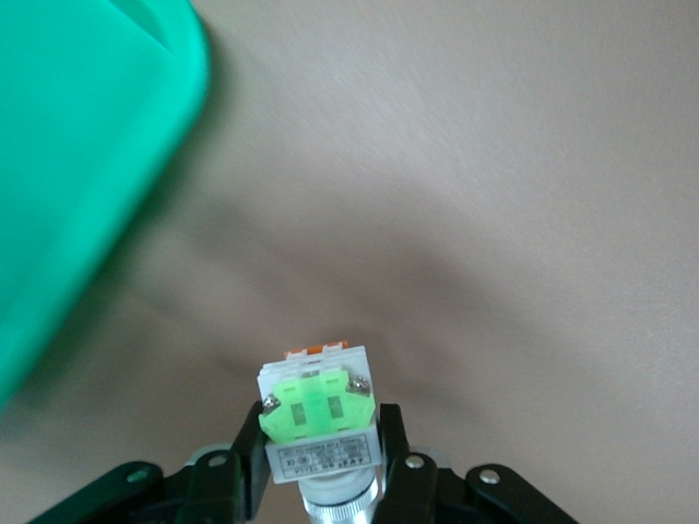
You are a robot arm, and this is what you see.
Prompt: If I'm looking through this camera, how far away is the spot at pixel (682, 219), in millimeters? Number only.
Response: 184

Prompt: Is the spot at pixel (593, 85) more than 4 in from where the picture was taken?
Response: Yep

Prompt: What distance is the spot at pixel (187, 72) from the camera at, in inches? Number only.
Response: 6

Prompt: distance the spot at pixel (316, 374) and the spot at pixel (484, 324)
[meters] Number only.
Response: 0.10

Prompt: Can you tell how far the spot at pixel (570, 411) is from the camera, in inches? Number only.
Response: 8

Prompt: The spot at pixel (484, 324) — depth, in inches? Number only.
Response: 8

